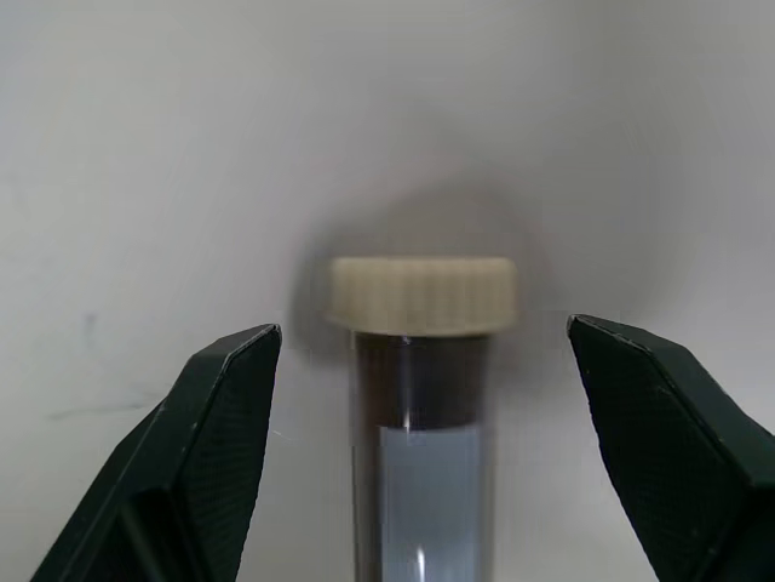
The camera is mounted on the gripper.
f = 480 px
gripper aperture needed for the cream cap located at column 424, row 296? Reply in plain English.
Around 14 mm across.

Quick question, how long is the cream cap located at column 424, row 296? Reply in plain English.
36 mm end to end.

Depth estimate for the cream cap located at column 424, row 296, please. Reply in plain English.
I'd say 83 mm.

